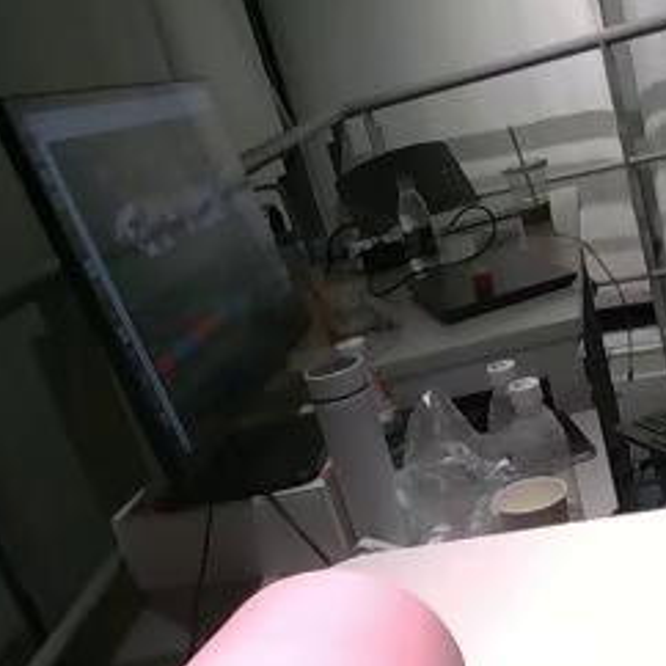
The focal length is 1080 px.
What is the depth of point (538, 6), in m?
2.83
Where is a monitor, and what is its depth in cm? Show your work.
Location: (133, 177)
Edge pixels: (93, 92), (248, 409)
Span in pixels = √((248 - 93)² + (409 - 92)²) = 353 px
True span ≈ 36.5 cm
Depth = focal length × true span / span in pixels = 1080 × 36.5 / 353 = 111.7 cm
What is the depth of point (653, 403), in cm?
298.4
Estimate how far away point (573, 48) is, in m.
2.84
